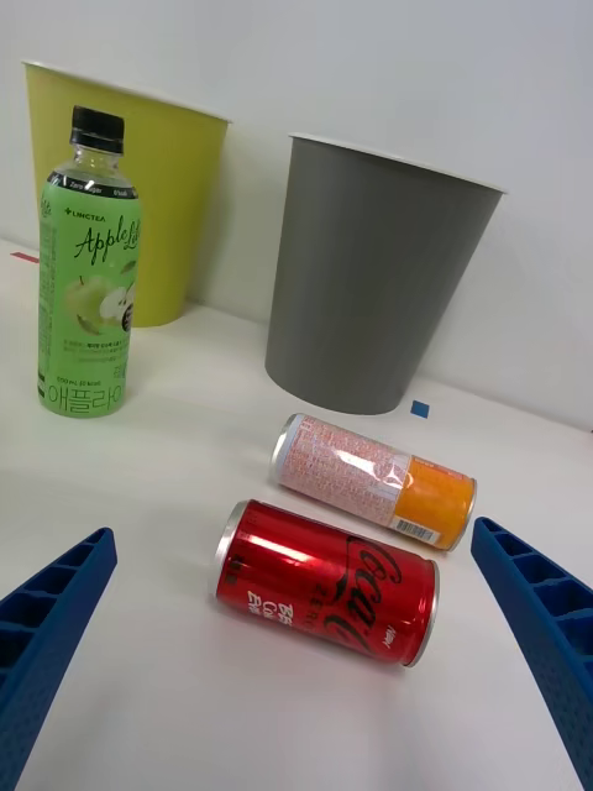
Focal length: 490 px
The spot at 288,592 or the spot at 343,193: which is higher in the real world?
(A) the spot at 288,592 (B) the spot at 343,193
(B)
